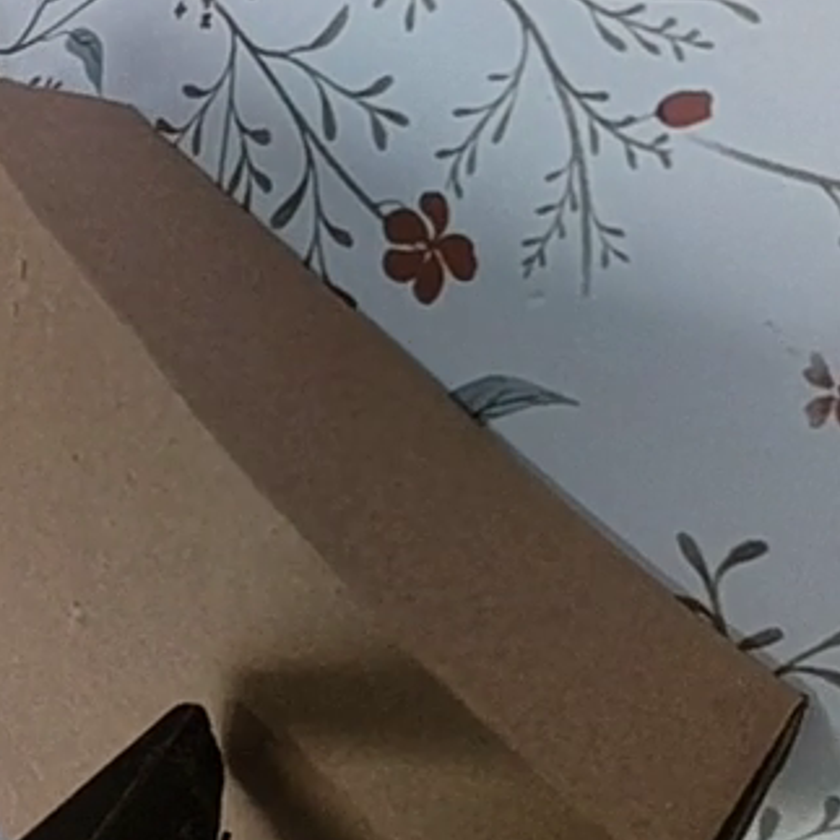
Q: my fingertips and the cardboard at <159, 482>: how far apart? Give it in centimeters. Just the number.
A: 5.8
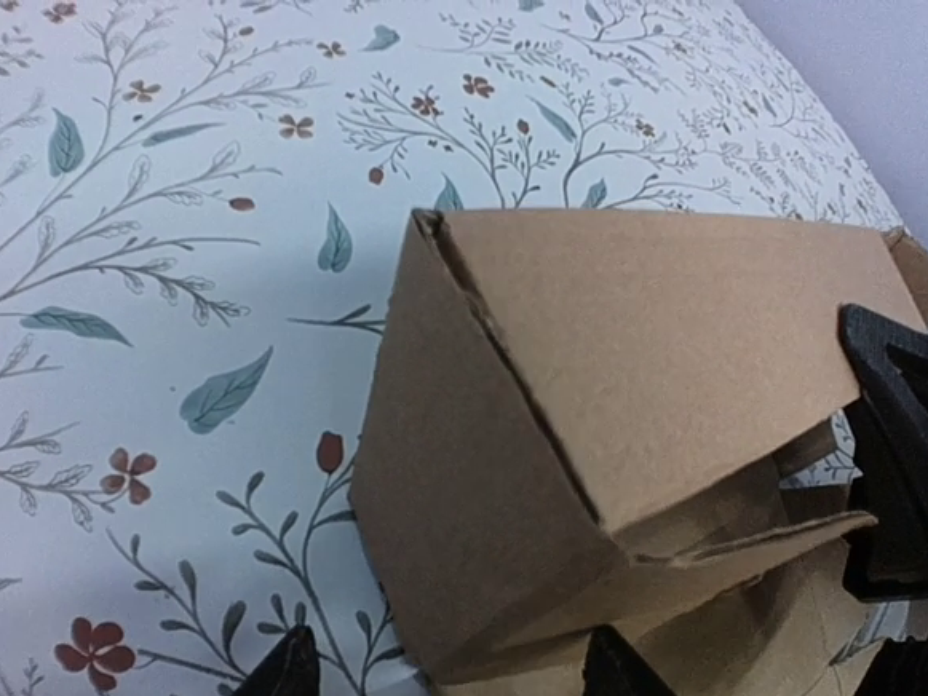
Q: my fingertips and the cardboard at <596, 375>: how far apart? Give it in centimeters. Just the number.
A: 6.0
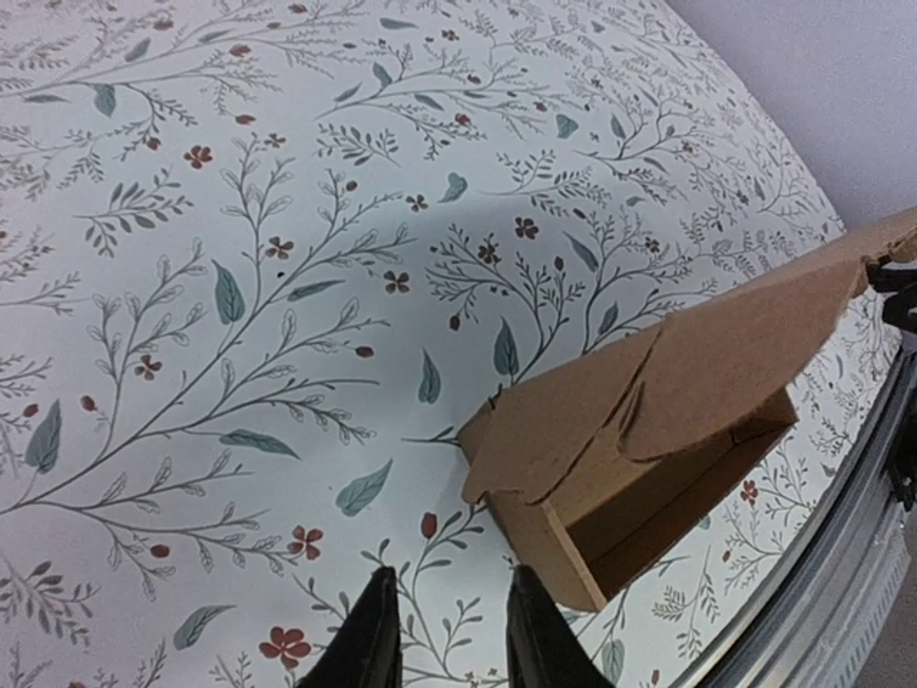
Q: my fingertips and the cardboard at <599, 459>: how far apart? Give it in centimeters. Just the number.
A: 16.7
